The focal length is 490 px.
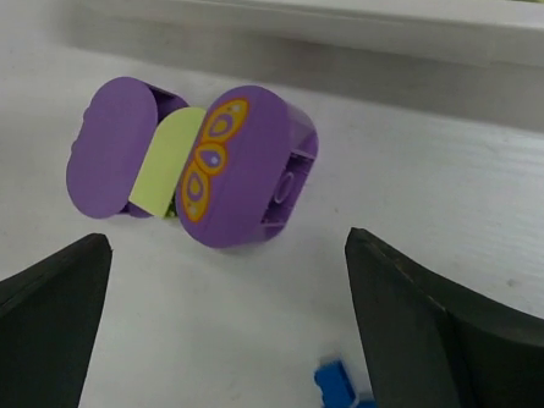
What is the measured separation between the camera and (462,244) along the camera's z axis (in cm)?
17.9

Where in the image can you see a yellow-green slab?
[158, 163]

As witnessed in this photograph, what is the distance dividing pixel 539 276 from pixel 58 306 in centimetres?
15.3

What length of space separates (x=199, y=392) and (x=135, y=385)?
3.6cm

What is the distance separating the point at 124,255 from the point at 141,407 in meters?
0.072

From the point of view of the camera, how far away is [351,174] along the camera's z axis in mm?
194

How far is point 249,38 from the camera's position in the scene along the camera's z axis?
211 millimetres

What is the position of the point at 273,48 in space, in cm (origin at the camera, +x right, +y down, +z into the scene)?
(0.0, -6.8, 20.7)

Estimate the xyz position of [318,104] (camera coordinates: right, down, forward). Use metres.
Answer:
(0.019, -0.041, 0.200)

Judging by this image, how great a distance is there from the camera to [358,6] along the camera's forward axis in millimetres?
131

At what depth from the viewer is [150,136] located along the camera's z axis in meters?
0.193

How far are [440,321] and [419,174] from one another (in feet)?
0.360

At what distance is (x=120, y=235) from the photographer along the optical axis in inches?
9.33

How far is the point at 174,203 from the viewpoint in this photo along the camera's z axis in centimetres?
19.4

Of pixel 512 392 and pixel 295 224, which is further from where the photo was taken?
pixel 295 224

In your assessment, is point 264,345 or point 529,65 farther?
point 264,345

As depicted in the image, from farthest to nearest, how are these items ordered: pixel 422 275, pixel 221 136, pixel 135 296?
pixel 135 296 > pixel 221 136 > pixel 422 275

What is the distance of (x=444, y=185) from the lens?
0.182 meters
